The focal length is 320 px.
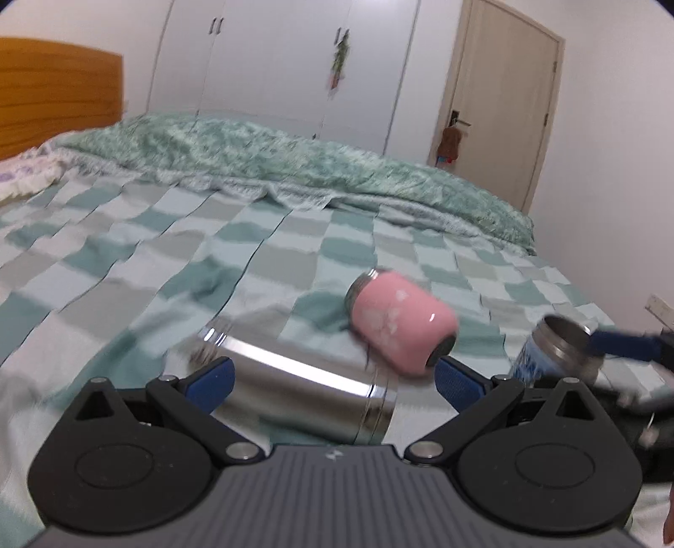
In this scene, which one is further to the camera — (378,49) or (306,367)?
(378,49)

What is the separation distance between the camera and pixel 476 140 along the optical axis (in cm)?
187.1

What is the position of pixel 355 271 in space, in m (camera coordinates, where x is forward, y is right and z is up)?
(0.506, 0.031, 0.015)

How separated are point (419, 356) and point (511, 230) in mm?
870

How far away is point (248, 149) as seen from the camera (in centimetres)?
92.7

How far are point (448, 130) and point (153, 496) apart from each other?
221.1 centimetres

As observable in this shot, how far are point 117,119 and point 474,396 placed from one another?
2071 mm

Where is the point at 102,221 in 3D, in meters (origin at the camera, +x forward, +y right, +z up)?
(0.477, -0.450, 0.114)

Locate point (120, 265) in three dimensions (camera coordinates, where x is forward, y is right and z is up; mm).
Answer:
(370, -306, 23)

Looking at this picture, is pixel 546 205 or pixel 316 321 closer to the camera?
pixel 316 321

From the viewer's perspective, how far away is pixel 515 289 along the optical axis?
609 millimetres

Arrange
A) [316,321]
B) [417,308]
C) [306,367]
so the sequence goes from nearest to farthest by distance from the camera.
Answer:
[306,367] < [417,308] < [316,321]

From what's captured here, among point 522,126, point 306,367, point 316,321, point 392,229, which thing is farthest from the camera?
point 522,126

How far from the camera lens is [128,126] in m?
0.879

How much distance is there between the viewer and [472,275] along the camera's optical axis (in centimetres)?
63.2

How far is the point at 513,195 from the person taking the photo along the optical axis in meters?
2.036

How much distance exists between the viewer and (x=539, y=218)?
2.001 metres

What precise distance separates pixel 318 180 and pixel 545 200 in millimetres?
1982

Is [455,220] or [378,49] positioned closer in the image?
[455,220]

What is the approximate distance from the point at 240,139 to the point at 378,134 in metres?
1.202

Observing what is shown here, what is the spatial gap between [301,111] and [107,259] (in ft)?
5.860

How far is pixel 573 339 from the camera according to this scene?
22.5 centimetres

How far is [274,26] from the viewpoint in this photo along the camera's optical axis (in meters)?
1.528
